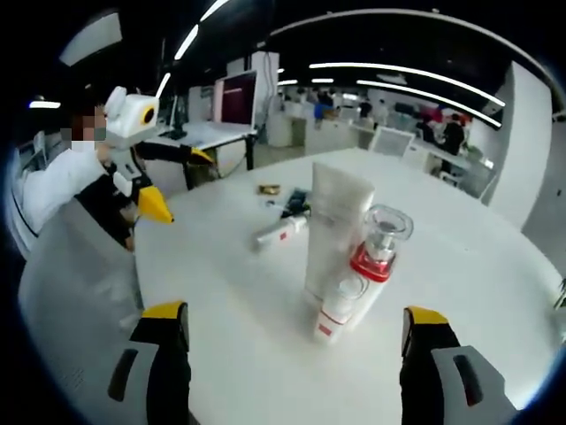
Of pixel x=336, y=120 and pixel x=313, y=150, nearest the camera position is pixel x=336, y=120.
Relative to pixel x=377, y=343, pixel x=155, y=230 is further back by 16 centimeters.
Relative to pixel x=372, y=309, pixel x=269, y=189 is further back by 28 centimeters.
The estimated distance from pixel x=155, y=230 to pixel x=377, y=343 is 49 centimeters.
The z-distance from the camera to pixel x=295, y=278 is 28 centimeters.
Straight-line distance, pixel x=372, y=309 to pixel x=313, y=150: 297 centimeters.
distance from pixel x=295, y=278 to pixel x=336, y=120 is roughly 278 centimeters
